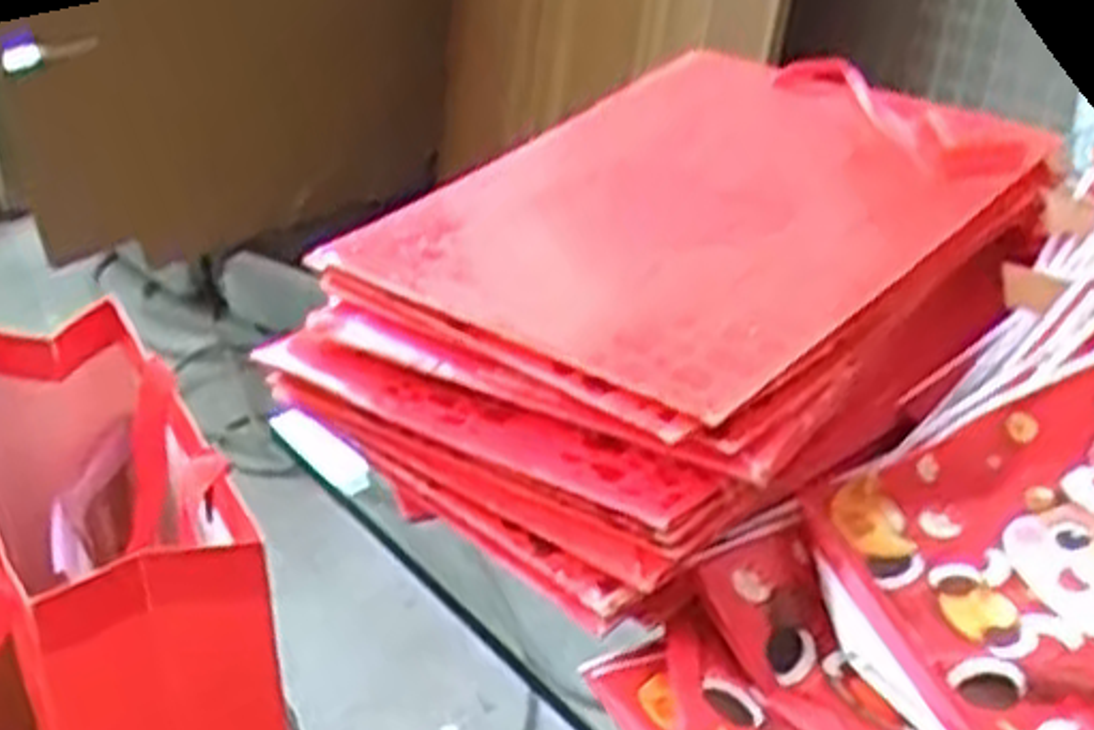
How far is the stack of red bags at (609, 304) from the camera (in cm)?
56.7
